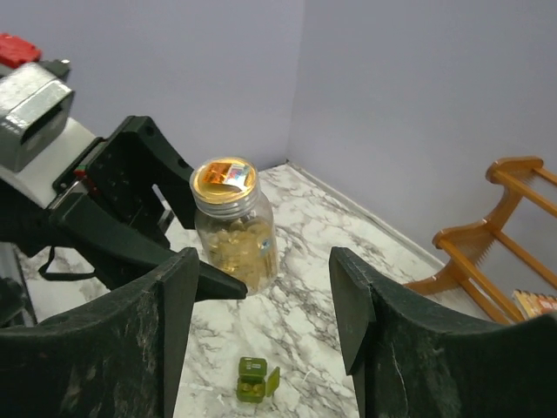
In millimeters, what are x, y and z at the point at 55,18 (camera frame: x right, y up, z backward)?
(-372, 317, -560)

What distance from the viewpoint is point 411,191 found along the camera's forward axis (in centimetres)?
79.5

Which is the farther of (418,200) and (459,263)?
(418,200)

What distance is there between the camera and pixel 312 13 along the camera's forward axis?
851 millimetres

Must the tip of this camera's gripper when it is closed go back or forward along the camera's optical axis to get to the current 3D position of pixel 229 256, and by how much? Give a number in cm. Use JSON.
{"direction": "forward", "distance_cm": 6.3}

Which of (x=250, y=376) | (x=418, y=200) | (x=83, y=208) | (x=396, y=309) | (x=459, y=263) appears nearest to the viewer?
(x=396, y=309)

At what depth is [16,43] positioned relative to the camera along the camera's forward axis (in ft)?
0.587

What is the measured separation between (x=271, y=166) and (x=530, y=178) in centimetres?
69.8

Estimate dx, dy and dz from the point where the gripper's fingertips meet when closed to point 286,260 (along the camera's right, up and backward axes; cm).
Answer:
(2.1, -8.7, -57.4)

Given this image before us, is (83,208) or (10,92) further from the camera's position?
(83,208)

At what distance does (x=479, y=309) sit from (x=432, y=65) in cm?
48.9

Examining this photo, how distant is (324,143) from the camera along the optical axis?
964mm

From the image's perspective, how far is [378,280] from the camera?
0.330 feet

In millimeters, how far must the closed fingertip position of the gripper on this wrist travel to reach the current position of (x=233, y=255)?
66

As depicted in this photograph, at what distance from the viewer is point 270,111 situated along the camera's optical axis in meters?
0.969

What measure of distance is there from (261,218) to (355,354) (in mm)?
117

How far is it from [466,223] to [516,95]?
0.262 meters

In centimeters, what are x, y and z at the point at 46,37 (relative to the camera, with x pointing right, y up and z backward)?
(-38.9, 28.9, -56.4)

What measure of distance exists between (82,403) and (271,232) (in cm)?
16.4

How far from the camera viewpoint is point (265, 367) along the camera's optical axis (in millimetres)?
505

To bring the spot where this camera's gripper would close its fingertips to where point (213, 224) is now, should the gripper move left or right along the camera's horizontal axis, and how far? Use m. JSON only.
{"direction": "left", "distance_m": 0.032}

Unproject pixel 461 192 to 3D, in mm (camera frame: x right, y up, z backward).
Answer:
(374, 37, -702)

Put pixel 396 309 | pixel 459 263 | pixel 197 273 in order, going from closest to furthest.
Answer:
pixel 396 309, pixel 197 273, pixel 459 263

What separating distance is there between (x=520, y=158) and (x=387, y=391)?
58.5 centimetres

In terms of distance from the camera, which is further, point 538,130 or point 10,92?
point 538,130

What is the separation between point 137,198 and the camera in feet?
0.797

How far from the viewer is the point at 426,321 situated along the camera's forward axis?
0.223ft
